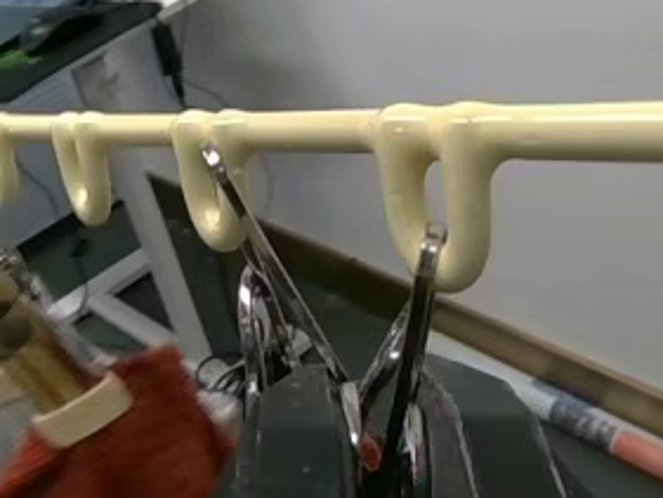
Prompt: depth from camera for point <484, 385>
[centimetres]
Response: ~8.7 cm

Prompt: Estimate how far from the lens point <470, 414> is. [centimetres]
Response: ~8.3 cm

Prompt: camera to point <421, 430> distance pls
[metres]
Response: ~0.090 m

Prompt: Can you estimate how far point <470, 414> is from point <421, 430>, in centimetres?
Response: ~0.8 cm

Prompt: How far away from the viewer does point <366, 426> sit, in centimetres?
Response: ~9.6 cm

